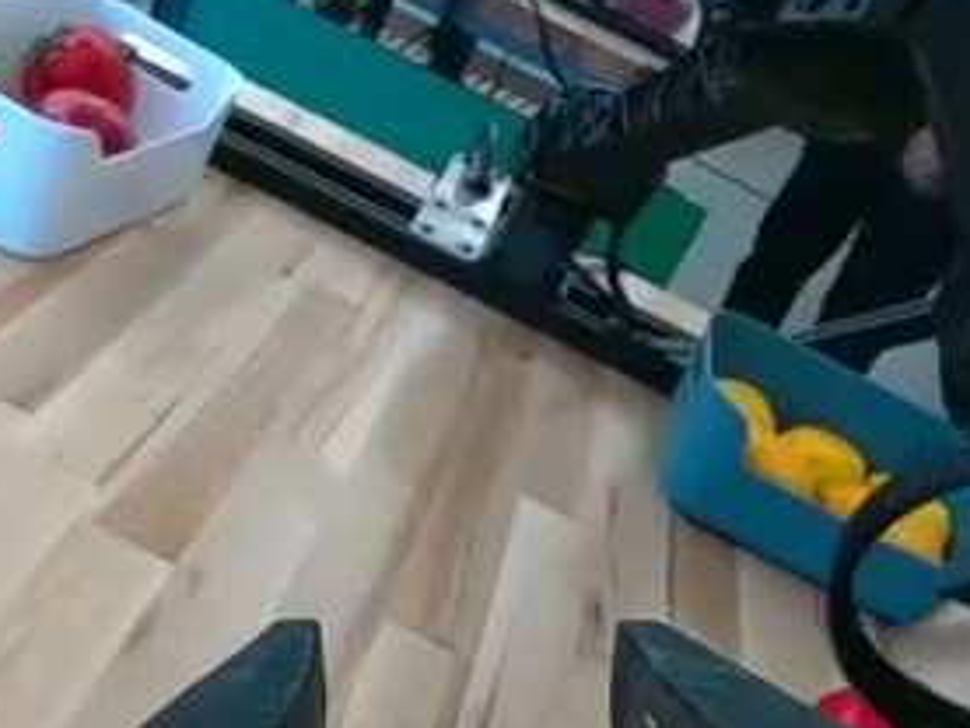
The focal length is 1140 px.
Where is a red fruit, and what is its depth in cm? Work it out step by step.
Pixel: (78, 57)
Opposite edges: (27, 61), (135, 74)
Span in the image = sqrt((135 - 27)**2 + (74 - 61)**2) = 109 px
Actual span ~ 6.7 cm
Depth = focal length * actual span / span in the image = 1140 * 6.7 / 109 = 70.1 cm
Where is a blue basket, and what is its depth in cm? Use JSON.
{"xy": [740, 505], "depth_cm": 63.0}
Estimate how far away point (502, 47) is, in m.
1.694
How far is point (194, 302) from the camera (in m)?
0.628
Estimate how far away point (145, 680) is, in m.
0.413
